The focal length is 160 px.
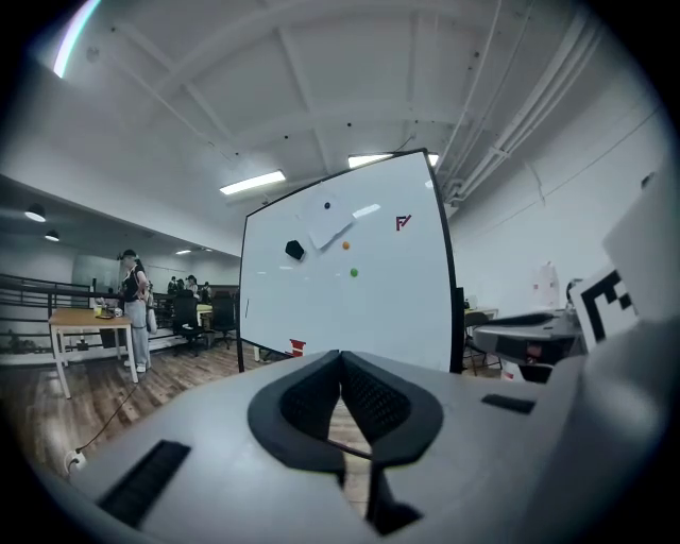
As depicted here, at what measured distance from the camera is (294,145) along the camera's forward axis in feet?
7.954

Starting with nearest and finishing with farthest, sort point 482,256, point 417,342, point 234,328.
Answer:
point 417,342 < point 482,256 < point 234,328

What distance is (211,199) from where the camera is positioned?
3127 millimetres

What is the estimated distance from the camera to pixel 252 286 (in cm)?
94.9

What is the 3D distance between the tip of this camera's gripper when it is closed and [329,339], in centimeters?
58.2

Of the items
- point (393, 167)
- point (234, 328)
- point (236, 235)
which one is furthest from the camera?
point (236, 235)

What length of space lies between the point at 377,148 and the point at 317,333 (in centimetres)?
323.6

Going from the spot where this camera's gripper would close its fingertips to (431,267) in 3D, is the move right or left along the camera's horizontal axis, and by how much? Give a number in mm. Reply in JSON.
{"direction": "right", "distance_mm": 298}

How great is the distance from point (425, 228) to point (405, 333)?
1.211 feet

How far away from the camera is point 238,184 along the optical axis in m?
2.188

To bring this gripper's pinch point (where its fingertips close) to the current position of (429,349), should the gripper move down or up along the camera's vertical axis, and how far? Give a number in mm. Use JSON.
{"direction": "down", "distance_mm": 199}

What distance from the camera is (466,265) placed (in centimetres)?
305.9

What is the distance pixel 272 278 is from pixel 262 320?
0.837ft

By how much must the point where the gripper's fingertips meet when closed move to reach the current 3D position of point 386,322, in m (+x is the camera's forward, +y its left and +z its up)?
(0.434, -0.155, -0.124)

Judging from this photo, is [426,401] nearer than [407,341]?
Yes

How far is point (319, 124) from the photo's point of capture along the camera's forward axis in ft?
6.757

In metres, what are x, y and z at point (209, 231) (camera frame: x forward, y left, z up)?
(3.214, 3.161, 1.011)

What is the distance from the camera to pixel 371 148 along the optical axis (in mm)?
2505

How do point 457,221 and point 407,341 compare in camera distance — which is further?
point 457,221

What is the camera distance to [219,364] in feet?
6.617

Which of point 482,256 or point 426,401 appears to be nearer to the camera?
point 426,401

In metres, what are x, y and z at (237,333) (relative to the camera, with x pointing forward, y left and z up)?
(0.993, 0.731, -0.432)

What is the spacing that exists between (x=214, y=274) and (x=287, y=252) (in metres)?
4.784

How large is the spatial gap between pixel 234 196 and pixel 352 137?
313.2 cm

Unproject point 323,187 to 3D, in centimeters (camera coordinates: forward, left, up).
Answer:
(75.3, 8.4, 43.1)

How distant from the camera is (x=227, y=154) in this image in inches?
92.20

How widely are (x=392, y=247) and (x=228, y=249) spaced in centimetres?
467.3
